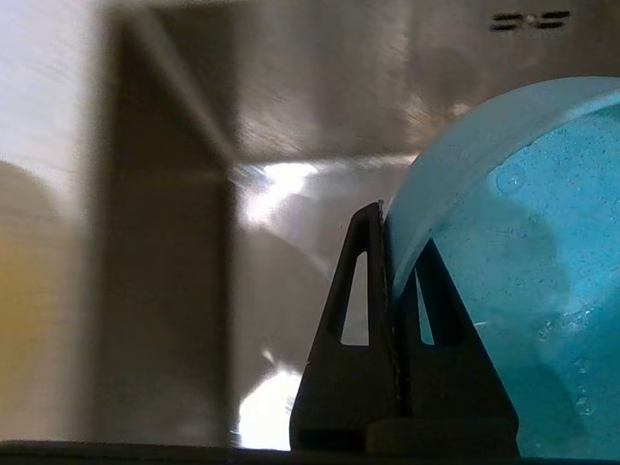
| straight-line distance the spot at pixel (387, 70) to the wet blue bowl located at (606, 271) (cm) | 20 |
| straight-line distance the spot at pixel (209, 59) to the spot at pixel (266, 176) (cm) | 14 |
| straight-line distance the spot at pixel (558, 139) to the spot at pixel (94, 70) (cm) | 22 |
